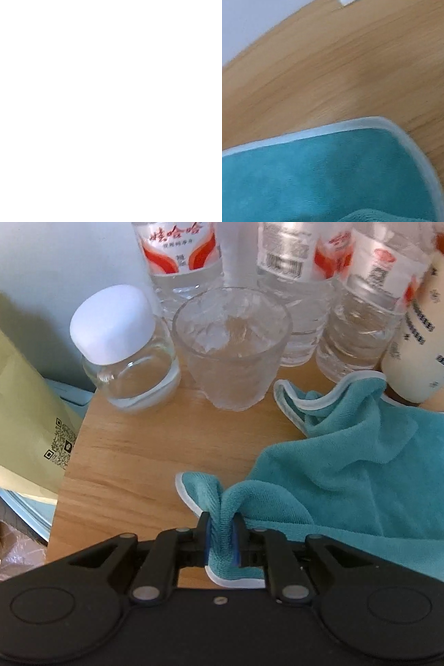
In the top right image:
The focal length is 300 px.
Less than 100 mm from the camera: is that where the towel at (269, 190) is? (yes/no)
no
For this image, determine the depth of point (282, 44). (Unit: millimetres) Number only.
304
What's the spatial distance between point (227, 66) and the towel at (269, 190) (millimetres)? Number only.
177
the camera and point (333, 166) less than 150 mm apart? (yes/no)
no
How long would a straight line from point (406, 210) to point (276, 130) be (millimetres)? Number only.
137
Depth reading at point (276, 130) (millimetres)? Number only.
263
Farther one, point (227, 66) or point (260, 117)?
point (227, 66)
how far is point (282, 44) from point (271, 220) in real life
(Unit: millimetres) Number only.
170
